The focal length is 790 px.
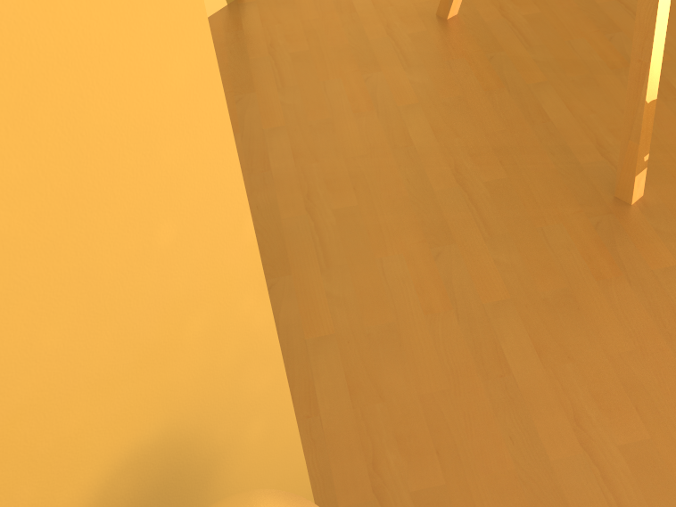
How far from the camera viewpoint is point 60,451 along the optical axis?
80 cm

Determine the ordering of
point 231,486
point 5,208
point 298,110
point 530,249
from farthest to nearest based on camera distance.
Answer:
1. point 298,110
2. point 530,249
3. point 231,486
4. point 5,208

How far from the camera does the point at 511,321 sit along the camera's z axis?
165 cm

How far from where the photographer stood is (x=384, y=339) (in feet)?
5.42

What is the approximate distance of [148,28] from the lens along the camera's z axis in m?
0.70

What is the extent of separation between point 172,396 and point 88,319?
7.6 inches

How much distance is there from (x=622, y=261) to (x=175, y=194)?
1.24 meters

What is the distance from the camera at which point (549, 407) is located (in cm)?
149

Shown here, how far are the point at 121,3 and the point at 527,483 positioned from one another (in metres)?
1.07

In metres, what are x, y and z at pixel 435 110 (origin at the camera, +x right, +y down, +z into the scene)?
(0.28, -0.41, 2.25)

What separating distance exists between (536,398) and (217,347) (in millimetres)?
775

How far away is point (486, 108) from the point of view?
2.23 meters

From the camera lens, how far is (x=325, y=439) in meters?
1.49

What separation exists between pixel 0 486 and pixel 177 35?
0.45 m

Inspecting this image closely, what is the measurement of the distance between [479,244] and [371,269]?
0.86ft

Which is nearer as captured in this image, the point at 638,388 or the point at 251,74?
the point at 638,388

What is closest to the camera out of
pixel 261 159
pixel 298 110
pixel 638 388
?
pixel 638 388

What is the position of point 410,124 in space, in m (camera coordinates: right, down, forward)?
(0.20, -0.36, 2.21)

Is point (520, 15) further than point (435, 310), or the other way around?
point (520, 15)

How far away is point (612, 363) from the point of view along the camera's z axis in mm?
1552

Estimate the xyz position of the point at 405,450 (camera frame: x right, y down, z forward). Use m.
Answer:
(0.12, 0.36, 1.45)

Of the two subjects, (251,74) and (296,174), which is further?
(251,74)

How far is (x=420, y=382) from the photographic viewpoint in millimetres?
1562
